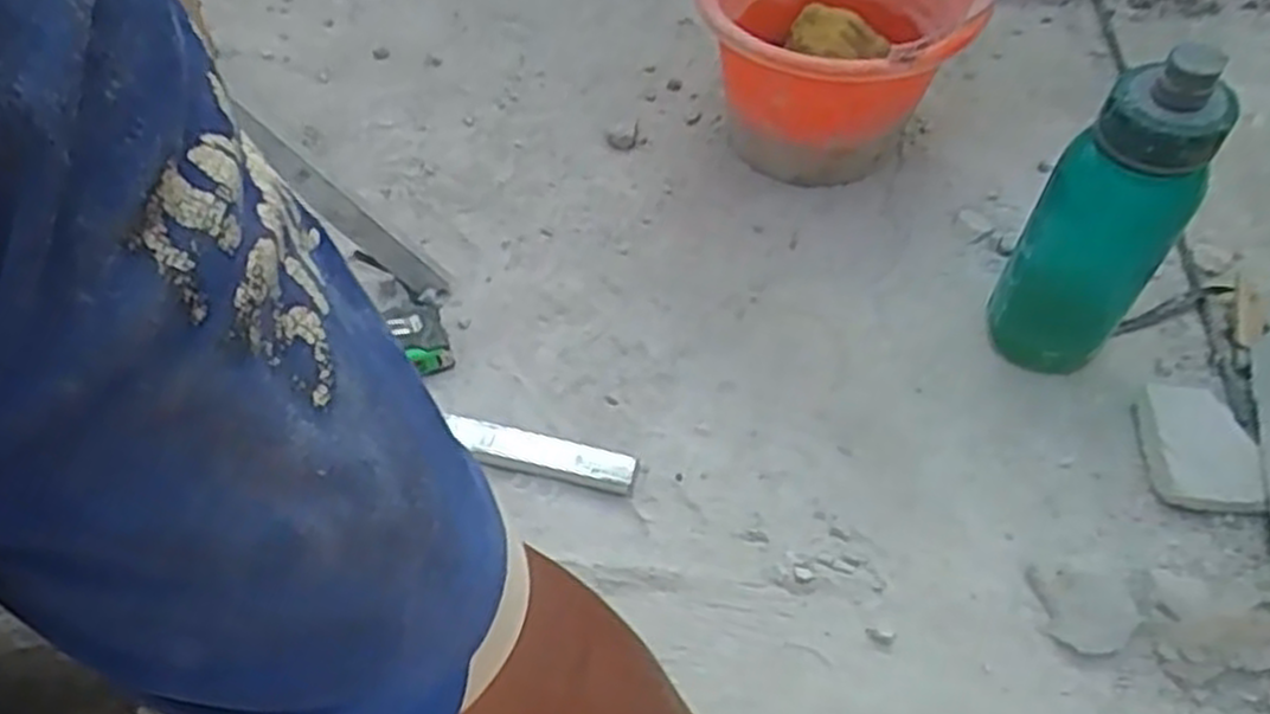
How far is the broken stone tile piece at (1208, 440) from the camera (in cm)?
71.8
